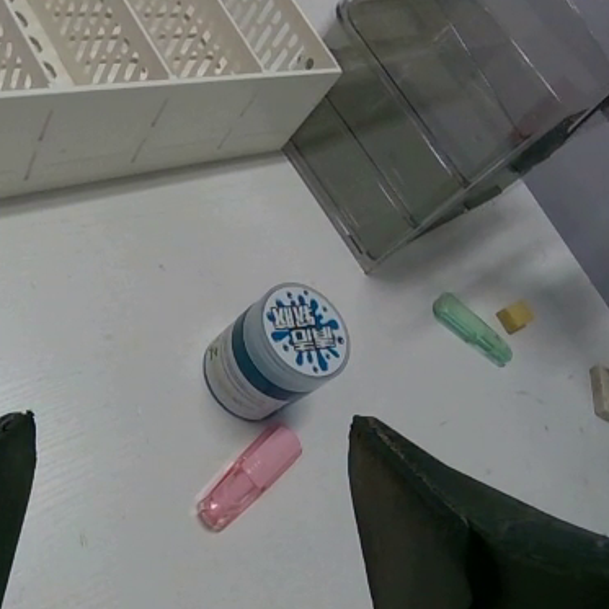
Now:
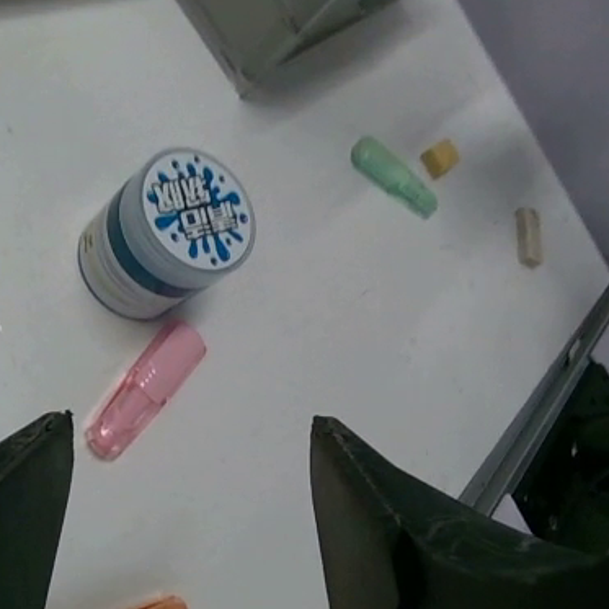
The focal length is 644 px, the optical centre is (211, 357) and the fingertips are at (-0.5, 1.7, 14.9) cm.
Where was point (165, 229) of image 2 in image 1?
[279, 341]
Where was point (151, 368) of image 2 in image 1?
[256, 459]
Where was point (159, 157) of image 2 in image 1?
[277, 288]
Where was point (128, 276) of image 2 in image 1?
[244, 378]
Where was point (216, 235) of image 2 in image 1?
[318, 351]
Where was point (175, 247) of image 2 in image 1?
[285, 355]
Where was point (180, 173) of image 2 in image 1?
[292, 302]
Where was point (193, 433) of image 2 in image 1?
[287, 520]
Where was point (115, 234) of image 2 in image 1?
[237, 343]
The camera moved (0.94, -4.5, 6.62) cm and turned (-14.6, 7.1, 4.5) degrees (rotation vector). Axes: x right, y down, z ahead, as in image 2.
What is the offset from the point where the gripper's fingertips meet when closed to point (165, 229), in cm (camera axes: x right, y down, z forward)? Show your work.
Same point in image 1: (279, 341)
Lens distortion: small
Without the rotation = (279, 341) rotated by (14.6, -7.1, -4.5) degrees = (192, 170)
Parallax in y = 170 - 229 = -59 px
Pixels from centre = 170 - 357 = -187 px
Depth = (focal length × move down - pixels from centre × move ahead) / parallax = (644 × (-4.5) - (-187) × 6.62) / (-59) = (-2898 - (-1237.94)) / (-59) = -1660.06 / (-59) = 28.1 cm
Right of the camera = (x - centre x) × depth / focal length = (165 - 211) × 28.1 / 644 = -2.0 cm
Down from the camera = (y - centre y) × depth / focal length = (229 - 357) × 28.1 / 644 = -5.6 cm
Offset = (right, down, depth) - fingertips = (-2.0, -5.6, 28.1) - (-0.5, 1.7, 14.9) = (-1.5, -7.3, 13.2) cm
Would the fingertips close on that exact spot? no
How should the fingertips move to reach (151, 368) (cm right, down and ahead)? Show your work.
Same point in image 1: (256, 459)
Lens distortion: small
Without the rotation = (256, 459) rotated by (14.6, -7.1, -4.5) degrees = (177, 293)
Parallax in y = 293 - 368 = -75 px
Pixels from centre = 293 - 357 = -64 px
Depth = (focal length × move down - pixels from centre × move ahead) / parallax = (644 × (-4.5) - (-64) × 6.62) / (-75) = (-2898 - (-423.68)) / (-75) = -2474.32 / (-75) = 33.0 cm
Right of the camera = (x - centre x) × depth / focal length = (151 - 211) × 33.0 / 644 = -3.1 cm
Down from the camera = (y - centre y) × depth / focal length = (368 - 357) × 33.0 / 644 = 0.6 cm
Offset = (right, down, depth) - fingertips = (-3.1, 0.6, 33.0) - (-0.5, 1.7, 14.9) = (-2.6, -1.1, 18.1) cm
Would the fingertips close on that exact spot? no
